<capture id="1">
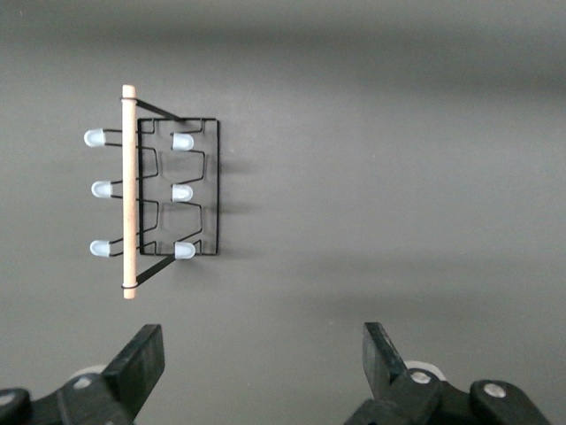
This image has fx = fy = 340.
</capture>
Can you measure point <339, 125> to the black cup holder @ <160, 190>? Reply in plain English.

I get 31.5 cm.

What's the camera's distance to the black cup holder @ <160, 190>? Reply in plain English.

The black cup holder @ <160, 190> sits about 57.6 cm away.

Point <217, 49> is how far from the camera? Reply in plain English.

It's 54.9 cm away.

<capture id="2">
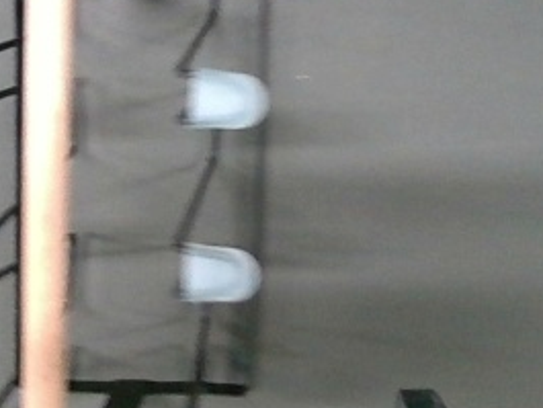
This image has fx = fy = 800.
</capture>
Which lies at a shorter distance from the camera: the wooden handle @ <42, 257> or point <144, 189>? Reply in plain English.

I'd say the wooden handle @ <42, 257>.

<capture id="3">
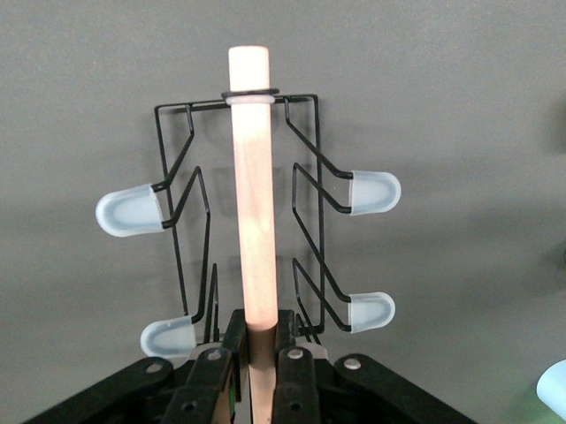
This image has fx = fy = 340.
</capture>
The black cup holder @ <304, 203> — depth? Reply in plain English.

The black cup holder @ <304, 203> sits about 32.7 cm away.

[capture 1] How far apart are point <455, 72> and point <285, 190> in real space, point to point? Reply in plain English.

About 33.1 cm, straight-line.

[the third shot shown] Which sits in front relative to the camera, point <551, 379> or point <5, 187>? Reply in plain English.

That would be point <5, 187>.

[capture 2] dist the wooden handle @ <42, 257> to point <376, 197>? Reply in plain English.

Just about 22.1 cm.

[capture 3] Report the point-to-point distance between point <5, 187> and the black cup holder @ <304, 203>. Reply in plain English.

Estimated: 26.3 cm.

